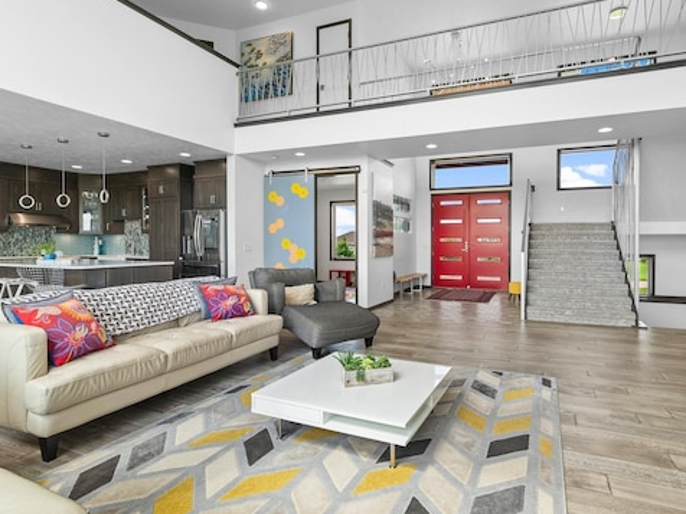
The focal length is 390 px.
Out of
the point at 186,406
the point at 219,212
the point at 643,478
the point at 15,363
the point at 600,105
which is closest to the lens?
the point at 643,478

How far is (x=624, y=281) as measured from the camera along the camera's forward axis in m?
5.71

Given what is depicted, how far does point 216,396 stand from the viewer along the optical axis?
121 inches

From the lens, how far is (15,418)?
7.86 ft

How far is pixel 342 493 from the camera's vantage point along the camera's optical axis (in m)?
1.85

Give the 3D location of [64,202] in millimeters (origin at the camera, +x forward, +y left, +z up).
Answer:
(8109, 5228, 1047)

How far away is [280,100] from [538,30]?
4955mm

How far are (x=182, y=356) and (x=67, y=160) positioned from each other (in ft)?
21.1

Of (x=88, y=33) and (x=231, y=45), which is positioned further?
(x=231, y=45)

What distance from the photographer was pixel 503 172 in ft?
29.2

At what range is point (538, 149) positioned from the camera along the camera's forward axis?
27.7 ft

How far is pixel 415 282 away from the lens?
9489mm

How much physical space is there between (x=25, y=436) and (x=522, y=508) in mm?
2852

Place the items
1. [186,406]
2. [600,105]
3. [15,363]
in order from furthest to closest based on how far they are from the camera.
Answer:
[600,105] > [186,406] > [15,363]

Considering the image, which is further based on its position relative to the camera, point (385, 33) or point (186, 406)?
point (385, 33)

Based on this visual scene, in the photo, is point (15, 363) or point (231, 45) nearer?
point (15, 363)

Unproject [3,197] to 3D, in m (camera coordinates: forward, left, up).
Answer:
(7.88, 6.10, 1.08)

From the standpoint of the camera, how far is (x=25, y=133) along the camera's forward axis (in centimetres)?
572

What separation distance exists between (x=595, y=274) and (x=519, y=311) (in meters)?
1.35

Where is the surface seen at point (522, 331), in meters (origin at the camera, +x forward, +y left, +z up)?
(4.93, -2.35, -0.97)

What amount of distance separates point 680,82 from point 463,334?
3703mm

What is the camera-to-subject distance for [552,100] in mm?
4482

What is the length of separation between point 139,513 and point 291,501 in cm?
64
